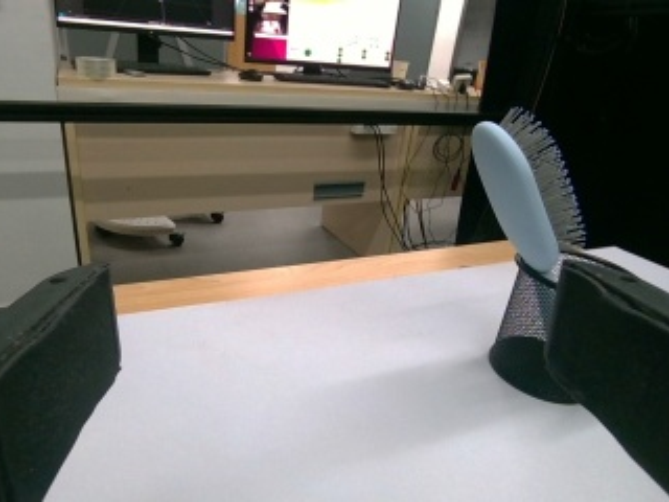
What distance separates the brush handle from the camera? Reply in plain English. Its depth is about 11.3 in.
In the real world, how long is the brush handle? Reply in plain English. Best guess, 4.6 in.
